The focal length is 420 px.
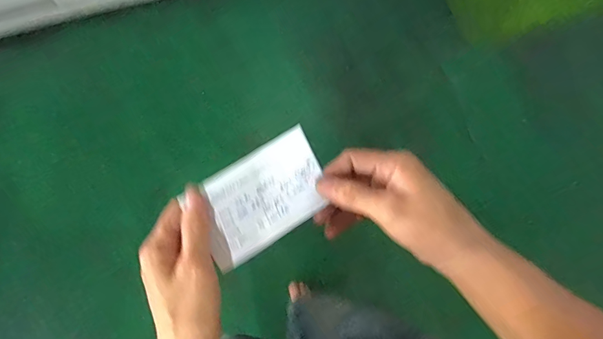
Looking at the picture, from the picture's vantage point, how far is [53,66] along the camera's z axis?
1.69 meters

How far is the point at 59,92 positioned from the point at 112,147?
1.031 ft

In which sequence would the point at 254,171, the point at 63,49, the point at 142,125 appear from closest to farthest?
the point at 254,171, the point at 63,49, the point at 142,125

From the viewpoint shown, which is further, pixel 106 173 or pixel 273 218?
pixel 106 173

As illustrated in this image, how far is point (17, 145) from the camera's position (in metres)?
1.67

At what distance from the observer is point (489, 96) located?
1.46m

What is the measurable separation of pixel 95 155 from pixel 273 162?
5.583 feet

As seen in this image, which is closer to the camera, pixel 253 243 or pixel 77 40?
pixel 253 243

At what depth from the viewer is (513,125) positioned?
1.41 metres

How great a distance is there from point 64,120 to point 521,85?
1.76 m

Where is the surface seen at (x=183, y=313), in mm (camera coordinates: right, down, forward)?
(-76, 93, 259)

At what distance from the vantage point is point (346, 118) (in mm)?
1647

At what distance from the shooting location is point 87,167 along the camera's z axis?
1676 millimetres

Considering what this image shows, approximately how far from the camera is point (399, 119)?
5.170 feet

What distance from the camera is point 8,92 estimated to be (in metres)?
1.63

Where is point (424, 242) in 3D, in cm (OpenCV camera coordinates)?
(8.4, 5.1, 29.8)

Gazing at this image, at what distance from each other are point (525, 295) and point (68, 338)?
143.7 centimetres

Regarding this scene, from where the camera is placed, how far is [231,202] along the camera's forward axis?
30.0 centimetres

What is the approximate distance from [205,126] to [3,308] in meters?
0.94

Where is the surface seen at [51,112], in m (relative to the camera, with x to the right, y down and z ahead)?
(-1.092, -0.251, 1.729)

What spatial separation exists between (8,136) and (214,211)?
5.930 ft

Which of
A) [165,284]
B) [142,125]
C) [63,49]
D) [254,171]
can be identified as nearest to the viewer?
[165,284]
